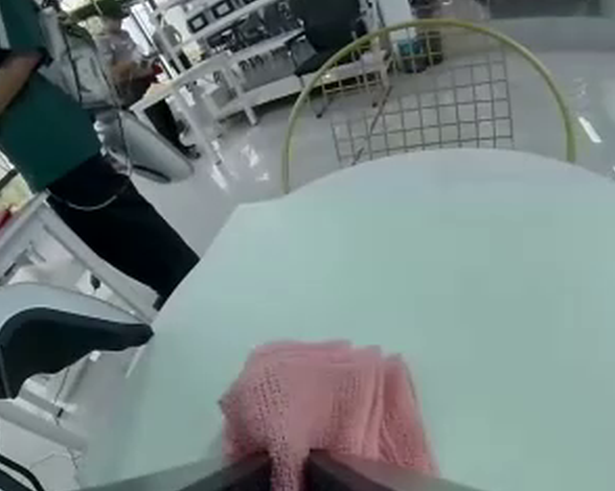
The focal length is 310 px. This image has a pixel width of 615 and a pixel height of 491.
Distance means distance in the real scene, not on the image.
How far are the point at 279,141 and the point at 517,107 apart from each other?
1.681 metres

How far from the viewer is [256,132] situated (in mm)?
2887

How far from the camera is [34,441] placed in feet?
3.594

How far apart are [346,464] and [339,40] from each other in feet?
9.003

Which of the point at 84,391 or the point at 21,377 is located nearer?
the point at 21,377

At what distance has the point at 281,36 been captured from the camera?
2.714m

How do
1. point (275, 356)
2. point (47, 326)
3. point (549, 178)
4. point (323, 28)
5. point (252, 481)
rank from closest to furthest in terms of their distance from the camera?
point (252, 481) → point (275, 356) → point (47, 326) → point (549, 178) → point (323, 28)

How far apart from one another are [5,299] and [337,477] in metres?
0.204

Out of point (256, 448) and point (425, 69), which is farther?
point (425, 69)

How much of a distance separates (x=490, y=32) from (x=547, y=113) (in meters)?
1.504

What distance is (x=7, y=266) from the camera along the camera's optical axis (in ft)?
1.950

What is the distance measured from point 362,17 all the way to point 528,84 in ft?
4.051

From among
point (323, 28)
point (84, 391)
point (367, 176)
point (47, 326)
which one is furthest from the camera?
point (323, 28)

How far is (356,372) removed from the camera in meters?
0.117

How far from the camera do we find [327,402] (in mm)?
109

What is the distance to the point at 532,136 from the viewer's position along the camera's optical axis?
1.446 metres

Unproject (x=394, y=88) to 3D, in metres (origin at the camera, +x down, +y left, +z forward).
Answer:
(-1.226, -0.670, 2.367)

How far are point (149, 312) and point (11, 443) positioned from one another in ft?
4.624

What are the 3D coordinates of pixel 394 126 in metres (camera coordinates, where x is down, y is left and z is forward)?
(-0.771, -0.553, 1.992)

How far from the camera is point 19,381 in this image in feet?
0.500

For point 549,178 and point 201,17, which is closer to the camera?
point 549,178

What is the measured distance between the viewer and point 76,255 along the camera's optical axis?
31.22 inches

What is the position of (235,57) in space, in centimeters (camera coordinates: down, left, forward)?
(-186.7, 67.9, 291.9)
